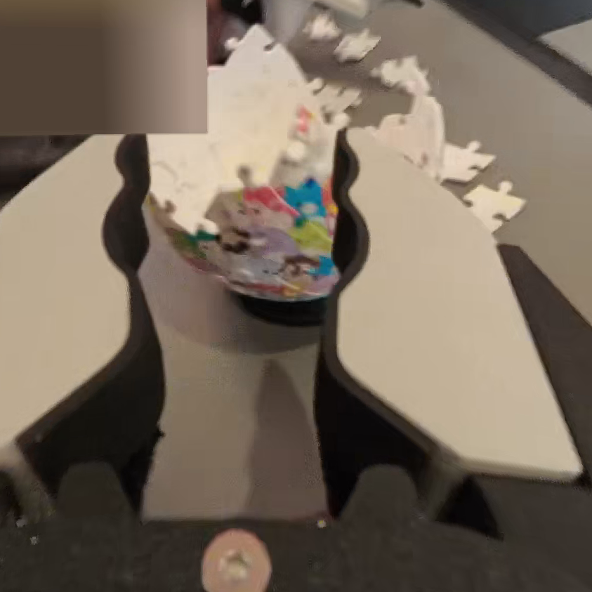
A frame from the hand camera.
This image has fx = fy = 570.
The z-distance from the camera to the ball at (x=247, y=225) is 18.7 cm.
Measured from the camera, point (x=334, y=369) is 7.6 cm away.
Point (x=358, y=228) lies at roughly 9.7 cm from the camera.
